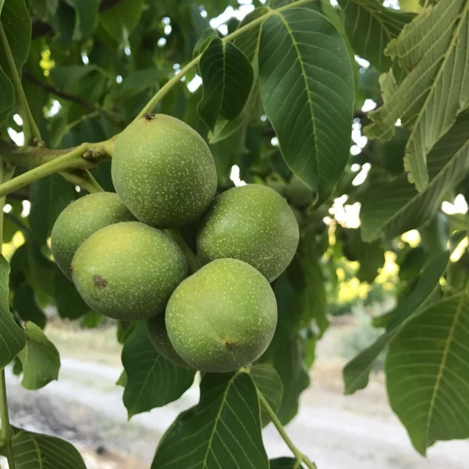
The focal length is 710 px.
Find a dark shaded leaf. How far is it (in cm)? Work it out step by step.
Position in the image: (394, 324)
Opposite edges: (344, 390), (448, 253)
Apparent size = sqrt((448 - 344)^2 + (390 - 253)^2) = 172 px
Actual size ≈ 9.8 cm
Distance = focal length * actual size / apparent size = 710 * 9.8 / 172 = 40.5 cm
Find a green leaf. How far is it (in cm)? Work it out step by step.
Position in the image: (307, 95)
Opposite edges: (294, 8), (324, 199)
Apparent size = sqrt((324 - 294)^2 + (199 - 8)^2) = 193 px
Actual size ≈ 9.1 cm
Distance = focal length * actual size / apparent size = 710 * 9.1 / 193 = 33.5 cm
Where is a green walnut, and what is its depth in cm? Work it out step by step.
Position in the image: (128, 271)
Opposite edges: (71, 277), (186, 265)
Apparent size = sqrt((186 - 71)^2 + (277 - 265)^2) = 116 px
Actual size ≈ 4.7 cm
Distance = focal length * actual size / apparent size = 710 * 4.7 / 116 = 28.8 cm
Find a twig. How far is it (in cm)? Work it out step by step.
Position in the image: (284, 434)
Opposite edges: (257, 390), (309, 468)
Apparent size = sqrt((309 - 257)^2 + (468 - 390)^2) = 94 px
Actual size ≈ 4.7 cm
Distance = focal length * actual size / apparent size = 710 * 4.7 / 94 = 35.5 cm
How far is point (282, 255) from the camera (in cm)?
31.2
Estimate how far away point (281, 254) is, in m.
0.311
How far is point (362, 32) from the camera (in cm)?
37.2
